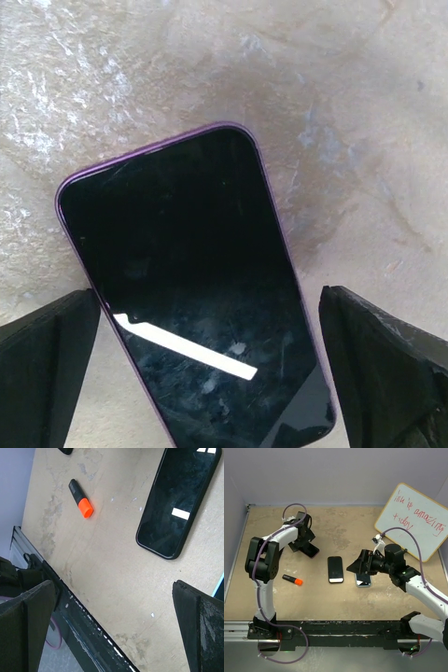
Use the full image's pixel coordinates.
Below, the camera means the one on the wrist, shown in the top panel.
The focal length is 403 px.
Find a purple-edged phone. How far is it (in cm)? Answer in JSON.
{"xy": [193, 281], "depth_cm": 14.1}
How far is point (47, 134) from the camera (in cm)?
12.9
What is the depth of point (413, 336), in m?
0.094
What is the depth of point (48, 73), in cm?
12.3
